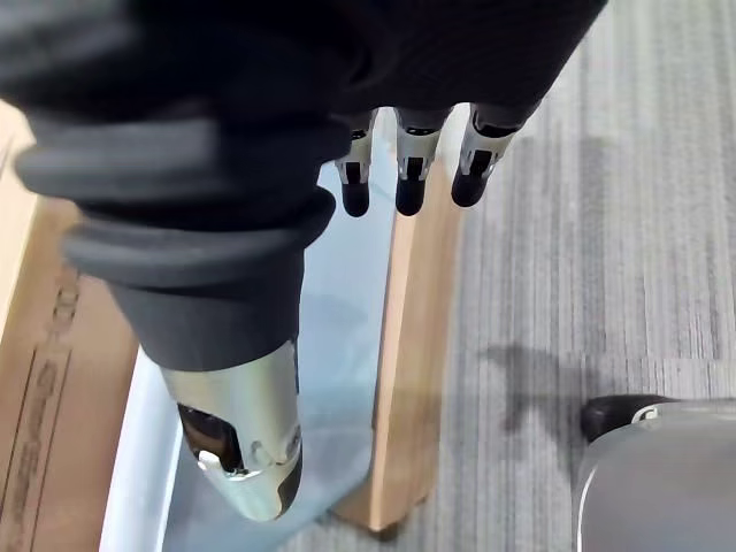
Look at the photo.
At what distance from the camera does the spot at pixel column 351, row 418 appear? In cm, please. Just the number. Answer: 38.8
i need the depth for the spot at pixel column 432, row 300
In cm, please. Just the number. Answer: 54.5
the spot at pixel column 593, row 84 further from lens than the spot at pixel column 46, row 361
Return a boolean. Answer: True
the depth at the spot at pixel column 87, row 297? In cm, please. Just the number. Answer: 15.8
For the spot at pixel column 280, row 330 and the spot at pixel column 125, row 491, whose distance to the camera is larger? Answer: spot at pixel column 125, row 491
If you stretched a string from the spot at pixel column 87, row 297 straight to the spot at pixel column 593, row 84, how long would it be? In cm, please. Just the number. Answer: 72.4
